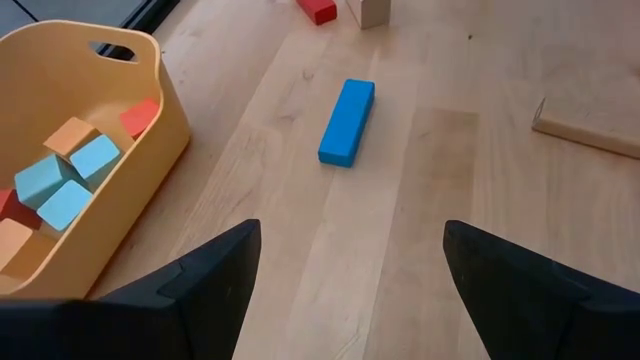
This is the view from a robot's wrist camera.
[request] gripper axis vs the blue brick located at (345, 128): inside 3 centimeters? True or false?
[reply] True.
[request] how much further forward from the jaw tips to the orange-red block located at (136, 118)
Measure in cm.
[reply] Close to 15.2 centimeters.
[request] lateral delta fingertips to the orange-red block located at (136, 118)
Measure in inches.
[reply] Roughly 6.0 inches to the left for the orange-red block located at (136, 118).
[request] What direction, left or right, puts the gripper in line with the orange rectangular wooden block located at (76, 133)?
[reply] Pretty sure it's left.
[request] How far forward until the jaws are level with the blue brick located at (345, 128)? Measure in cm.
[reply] 14.3 centimeters along the approach axis.
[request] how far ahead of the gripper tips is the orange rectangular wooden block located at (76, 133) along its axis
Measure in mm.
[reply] Around 147 millimeters to go.
